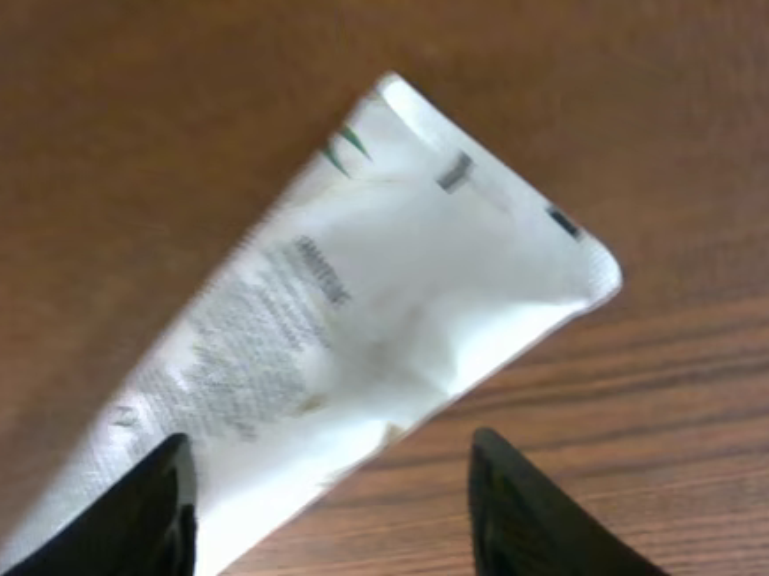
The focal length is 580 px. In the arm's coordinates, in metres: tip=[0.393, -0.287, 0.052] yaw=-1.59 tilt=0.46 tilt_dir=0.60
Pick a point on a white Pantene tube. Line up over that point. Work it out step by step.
White Pantene tube: pixel (411, 269)
Where the gripper would land: (391, 372)
Gap right in the picture ≈ 0.004 m
Gap up in the picture ≈ 0.027 m
Picture right, in the arm's axes = (cos(yaw), sin(yaw)) = (cos(-1.59), sin(-1.59)) = (-0.019, -1.000)
Picture up, in the arm's axes = (-sin(yaw), cos(yaw)) = (1.000, -0.019)
Move = gap right * picture right + gap up * picture up = 0.004 * (-0.019, -1.000) + 0.027 * (1.000, -0.019) = (0.027, -0.005) m
Goal = tip + move = (0.393, -0.287) + (0.027, -0.005) = (0.420, -0.292) m
Distance to move = sqrt(0.027^2 + (-0.005)^2) = 0.027 m
Lined up already (within 0.02 m)? 0.027 >= 0.02, so no
